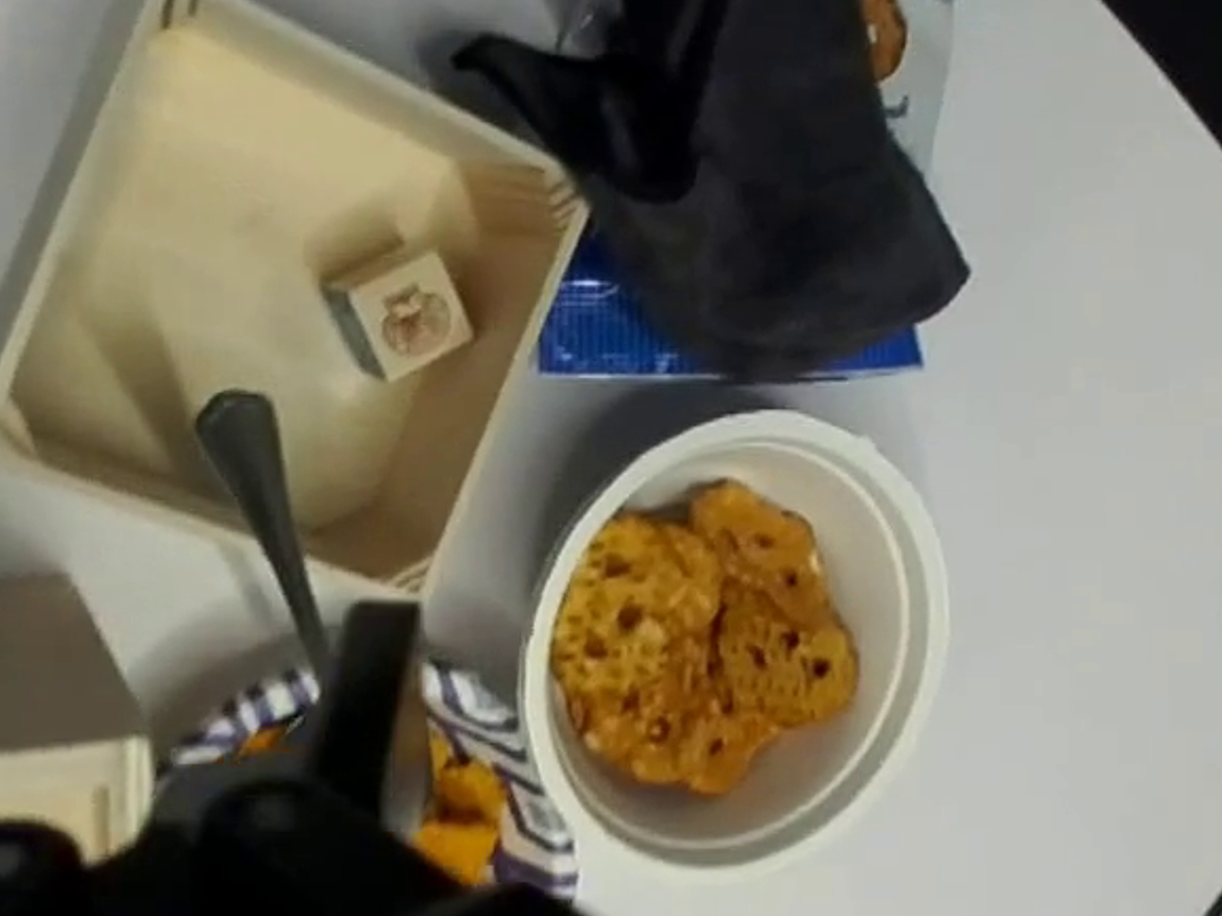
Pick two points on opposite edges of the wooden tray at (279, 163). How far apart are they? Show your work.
Actual size ≈ 13.5 cm
Opposite edges: (45, 195), (499, 404)
Size in pixels = √((499 − 45)² + (404 − 195)²) = 500 px
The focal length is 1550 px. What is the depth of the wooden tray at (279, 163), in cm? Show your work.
Distance = focal length × actual size / size in pixels = 1550 × 13.5 / 500 = 41.9 cm
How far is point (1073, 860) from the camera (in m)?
0.64
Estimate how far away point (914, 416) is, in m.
0.56
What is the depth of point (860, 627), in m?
0.53
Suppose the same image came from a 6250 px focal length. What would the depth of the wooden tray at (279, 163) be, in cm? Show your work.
Distance = focal length × actual size / size in pixels = 6250 × 13.5 / 500 = 168.8 cm
